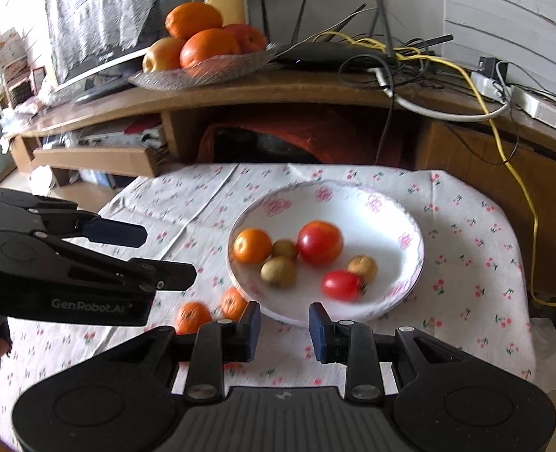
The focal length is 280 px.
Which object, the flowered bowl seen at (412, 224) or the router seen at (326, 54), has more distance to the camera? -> The router.
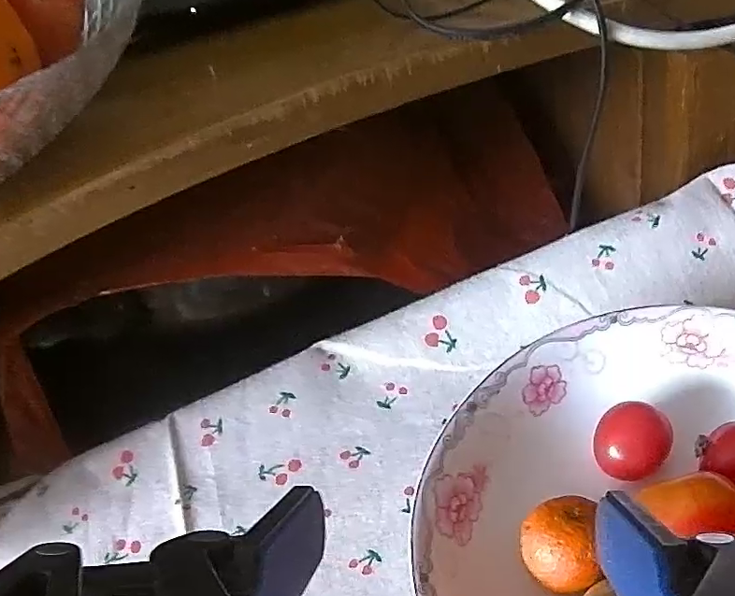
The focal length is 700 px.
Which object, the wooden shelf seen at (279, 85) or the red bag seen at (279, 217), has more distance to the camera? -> The red bag.
